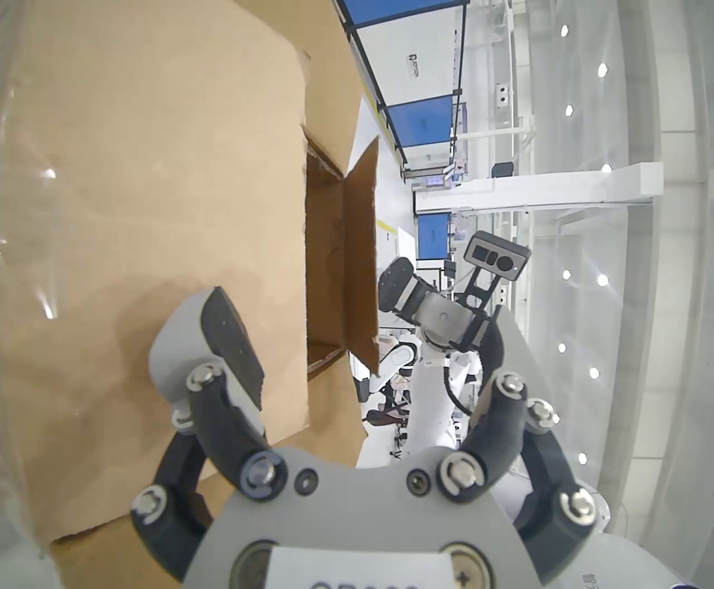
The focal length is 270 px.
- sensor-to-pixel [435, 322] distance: 1.0 feet
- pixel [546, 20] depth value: 14.4 feet
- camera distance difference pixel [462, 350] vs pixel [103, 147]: 0.6 feet
